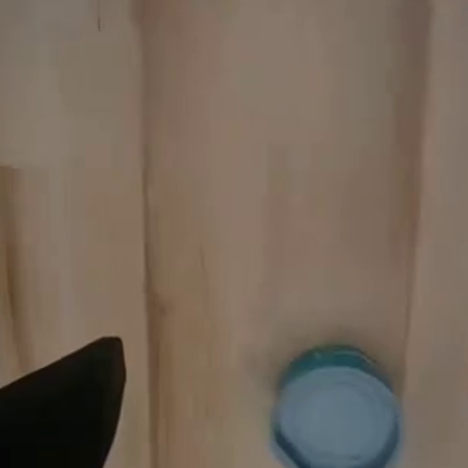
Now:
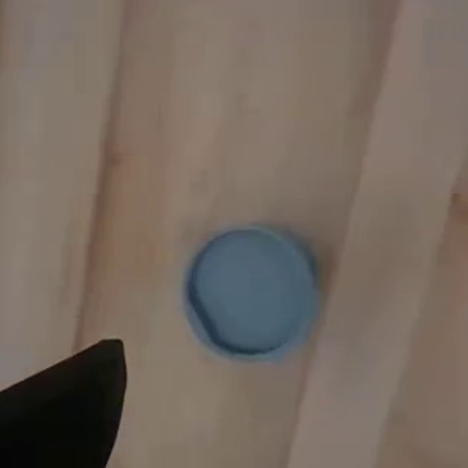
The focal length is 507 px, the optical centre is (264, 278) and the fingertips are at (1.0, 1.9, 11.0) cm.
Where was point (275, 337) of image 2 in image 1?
[370, 462]
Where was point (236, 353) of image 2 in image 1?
out of view
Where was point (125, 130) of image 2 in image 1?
[166, 276]
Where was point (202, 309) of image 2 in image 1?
[293, 452]
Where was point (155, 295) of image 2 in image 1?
[231, 436]
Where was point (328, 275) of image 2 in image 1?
[400, 385]
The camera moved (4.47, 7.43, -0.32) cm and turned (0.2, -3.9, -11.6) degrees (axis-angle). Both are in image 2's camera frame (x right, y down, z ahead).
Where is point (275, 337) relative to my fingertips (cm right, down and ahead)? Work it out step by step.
In image 1: (370, 462)
Lens distortion: small
With the camera's turn undone = (370, 462) rotated by (-0.2, 3.9, 11.6) degrees = (366, 488)
Parallax in y = 488 - 337 = 151 px
Pixels from centre = 488 - 278 = 210 px
Depth = (focal length * move down - pixels from centre * move ahead) / parallax = (507 * 7.43 - 210 * (-0.32)) / 151 = (3767.01 - (-67.2)) / 151 = 3834.21 / 151 = 25.4 cm
Right of the camera = (x - centre x) * depth / focal length = (275 - 264) * 25.4 / 507 = 0.6 cm
Down from the camera = (y - centre y) * depth / focal length = (337 - 278) * 25.4 / 507 = 3.0 cm
From the fingertips = (right, down, depth) - fingertips = (0.6, 3.0, 25.4) - (1.0, 1.9, 11.0) = (-0.4, 1.1, 14.4) cm
Is that point where the fingertips would close? no
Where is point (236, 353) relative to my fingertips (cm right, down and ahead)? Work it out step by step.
In image 1: out of view, so can't triangulate
Depth ≈ 25.7 cm
Right of the camera = (x - centre x) * depth / focal length = (236 - 264) * 25.7 / 507 = -1.4 cm
Down from the camera = (y - centre y) * depth / focal length = (353 - 278) * 25.7 / 507 = 3.8 cm
From the fingertips = (right, down, depth) - fingertips = (-1.4, 3.8, 25.7) - (1.0, 1.9, 11.0) = (-2.4, 1.9, 14.7) cm
Is that point where the fingertips would close? no
